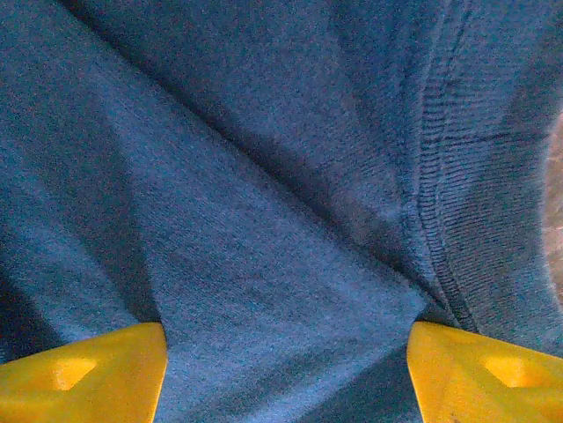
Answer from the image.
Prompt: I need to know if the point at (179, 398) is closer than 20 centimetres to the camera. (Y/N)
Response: Y

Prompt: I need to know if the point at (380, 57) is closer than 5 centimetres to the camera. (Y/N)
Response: N

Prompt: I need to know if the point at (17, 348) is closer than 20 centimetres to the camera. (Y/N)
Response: Y

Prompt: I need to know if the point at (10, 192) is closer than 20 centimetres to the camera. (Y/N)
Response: Y

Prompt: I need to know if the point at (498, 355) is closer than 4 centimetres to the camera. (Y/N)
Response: N

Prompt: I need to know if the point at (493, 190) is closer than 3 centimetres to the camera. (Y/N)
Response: N

